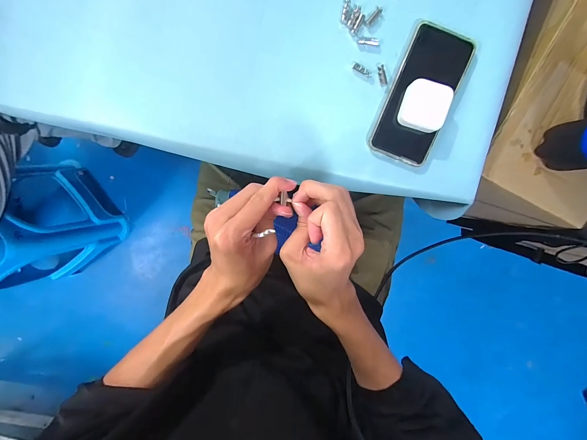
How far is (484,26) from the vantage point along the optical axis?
0.358m

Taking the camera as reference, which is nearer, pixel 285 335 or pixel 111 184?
pixel 285 335

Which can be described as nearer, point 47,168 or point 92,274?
point 47,168

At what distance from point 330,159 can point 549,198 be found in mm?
350

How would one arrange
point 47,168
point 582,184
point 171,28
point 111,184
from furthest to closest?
point 111,184 → point 47,168 → point 582,184 → point 171,28

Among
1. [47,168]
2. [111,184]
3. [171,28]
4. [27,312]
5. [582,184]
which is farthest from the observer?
[27,312]

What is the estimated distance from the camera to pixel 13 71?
37.7 cm

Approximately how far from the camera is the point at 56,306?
1.303 m

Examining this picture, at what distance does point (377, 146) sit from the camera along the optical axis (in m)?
0.376

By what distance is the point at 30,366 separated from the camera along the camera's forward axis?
132.7cm

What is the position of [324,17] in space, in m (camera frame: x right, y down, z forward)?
(0.039, -0.256, 0.360)

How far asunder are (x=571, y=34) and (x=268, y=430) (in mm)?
628

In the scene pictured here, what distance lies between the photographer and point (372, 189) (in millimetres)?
396

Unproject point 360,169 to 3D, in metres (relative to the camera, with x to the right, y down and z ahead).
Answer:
(0.092, -0.069, 0.386)

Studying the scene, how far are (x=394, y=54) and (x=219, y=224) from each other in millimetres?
314

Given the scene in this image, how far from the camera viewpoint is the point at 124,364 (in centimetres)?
34.4

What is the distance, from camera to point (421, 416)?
0.352 m

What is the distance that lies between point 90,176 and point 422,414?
1317mm

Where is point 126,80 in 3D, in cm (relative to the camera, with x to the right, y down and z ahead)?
(-22.9, -19.2, 39.1)

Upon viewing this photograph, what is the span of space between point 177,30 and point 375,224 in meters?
0.408

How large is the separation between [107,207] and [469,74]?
4.061 feet

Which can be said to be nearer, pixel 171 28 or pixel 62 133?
pixel 171 28

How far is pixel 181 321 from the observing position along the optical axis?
0.325m
